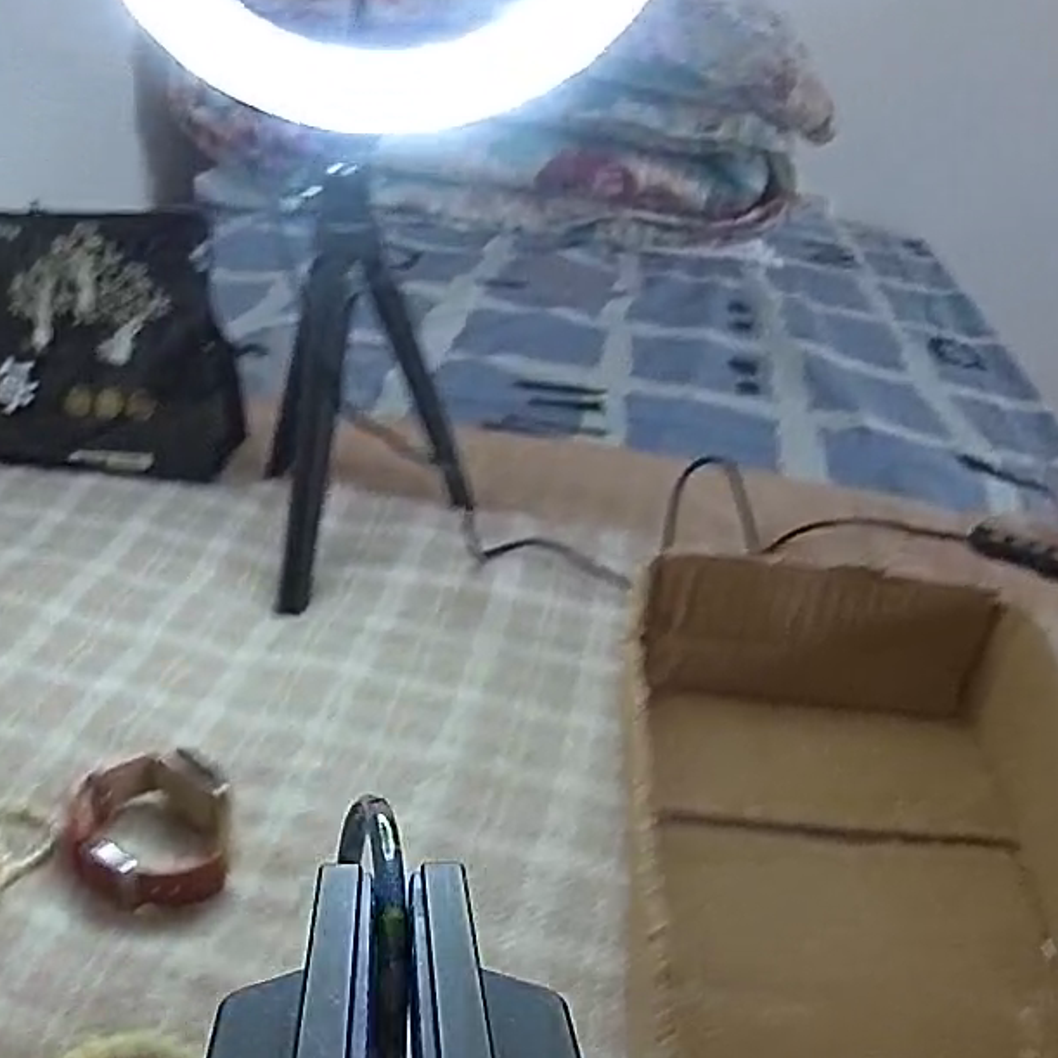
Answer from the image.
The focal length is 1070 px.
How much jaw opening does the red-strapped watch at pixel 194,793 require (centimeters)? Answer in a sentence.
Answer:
The width of the red-strapped watch at pixel 194,793 is 5.7 centimeters.
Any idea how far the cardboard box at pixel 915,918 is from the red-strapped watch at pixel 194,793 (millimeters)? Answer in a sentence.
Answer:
The red-strapped watch at pixel 194,793 lies at a distance from the cardboard box at pixel 915,918 of about 252 millimeters.
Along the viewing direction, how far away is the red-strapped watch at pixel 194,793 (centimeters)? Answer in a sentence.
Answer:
The distance between the lens and the red-strapped watch at pixel 194,793 is 35.9 centimeters.
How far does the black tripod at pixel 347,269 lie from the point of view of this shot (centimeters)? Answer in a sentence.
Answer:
Measured from the camera, the black tripod at pixel 347,269 is 46.4 centimeters away.
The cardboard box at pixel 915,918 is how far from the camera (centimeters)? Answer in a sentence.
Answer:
The distance between the lens and the cardboard box at pixel 915,918 is 32.2 centimeters.
